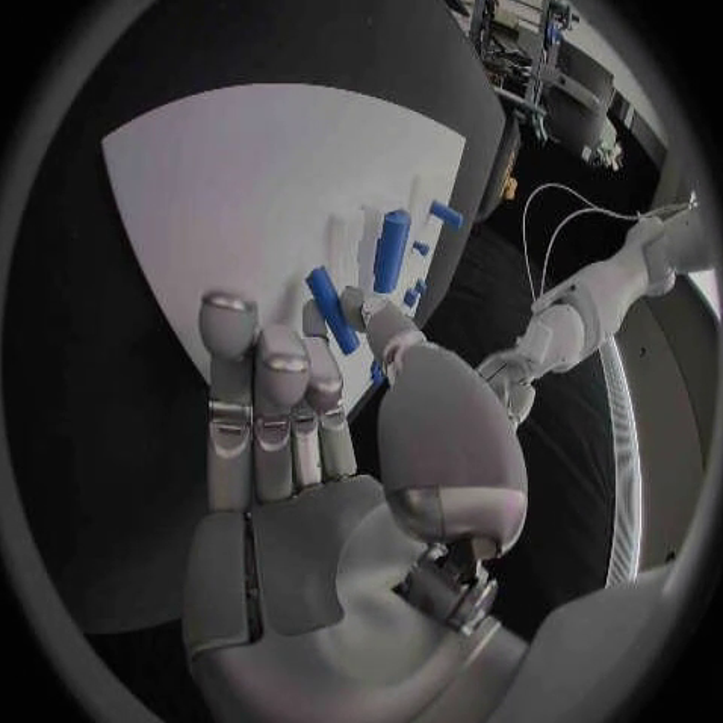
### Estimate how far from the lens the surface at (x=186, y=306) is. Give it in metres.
0.072 metres.

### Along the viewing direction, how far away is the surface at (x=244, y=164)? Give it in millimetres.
62 millimetres.

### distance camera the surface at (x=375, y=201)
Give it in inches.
5.6 inches.

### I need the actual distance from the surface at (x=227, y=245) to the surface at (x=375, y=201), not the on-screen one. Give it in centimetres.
11.6 centimetres.

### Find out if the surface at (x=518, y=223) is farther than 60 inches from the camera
Yes.

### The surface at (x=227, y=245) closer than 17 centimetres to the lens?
Yes.

